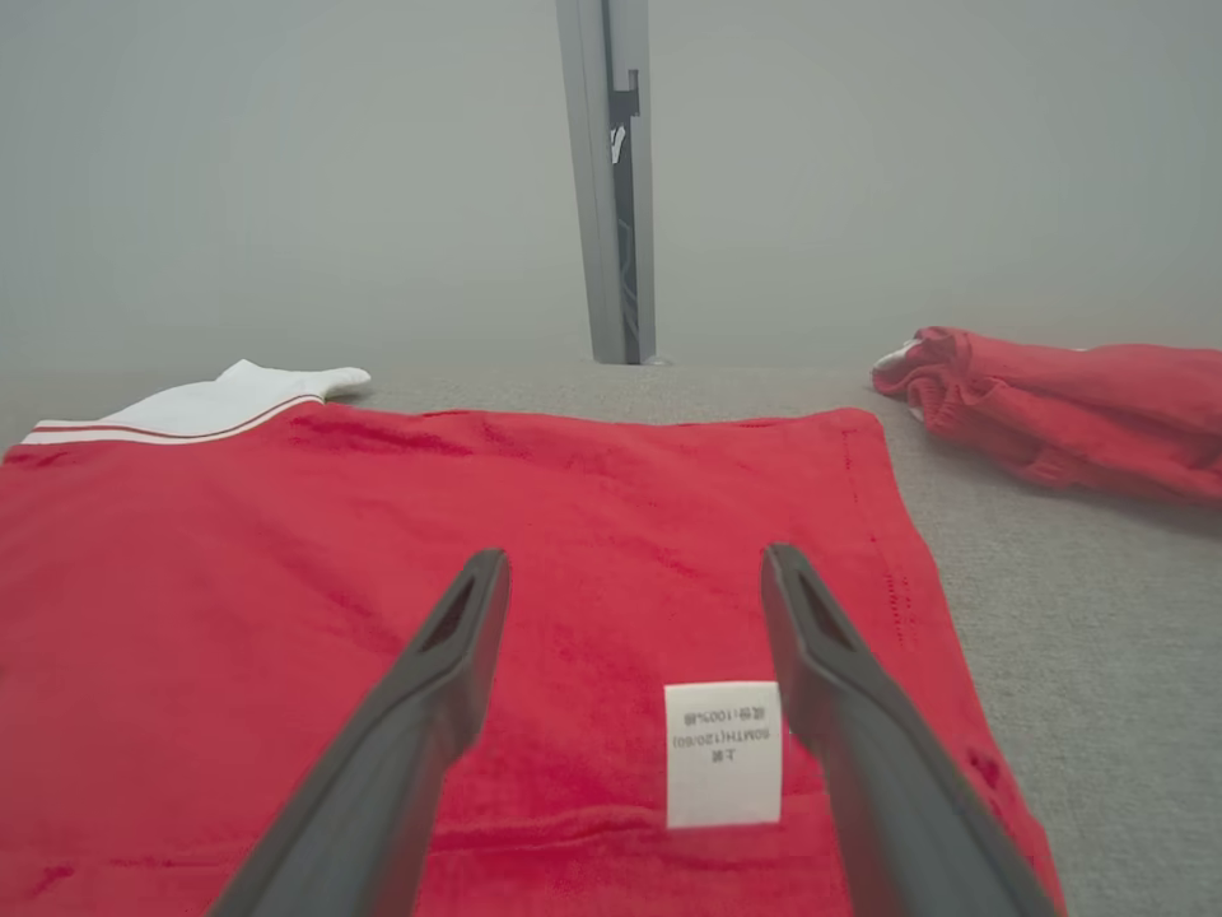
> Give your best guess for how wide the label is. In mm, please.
26 mm
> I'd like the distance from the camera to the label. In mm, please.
Approximately 142 mm.
